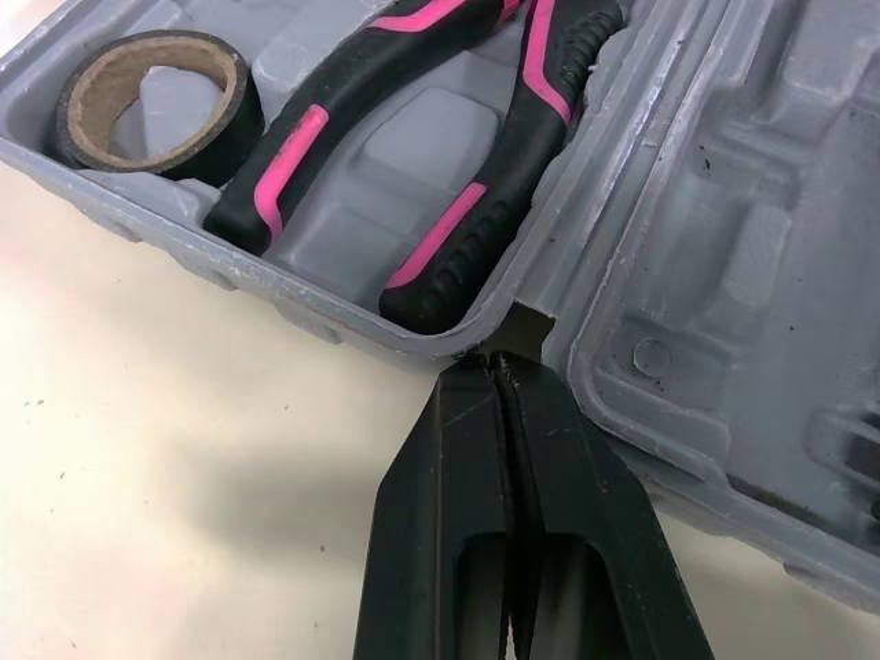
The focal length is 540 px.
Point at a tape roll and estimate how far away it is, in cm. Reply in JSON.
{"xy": [102, 88], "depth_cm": 12.4}
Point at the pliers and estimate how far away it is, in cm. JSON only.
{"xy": [414, 35], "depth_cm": 12.5}
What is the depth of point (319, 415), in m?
0.107
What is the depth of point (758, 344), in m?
0.108
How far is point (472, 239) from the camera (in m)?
0.105
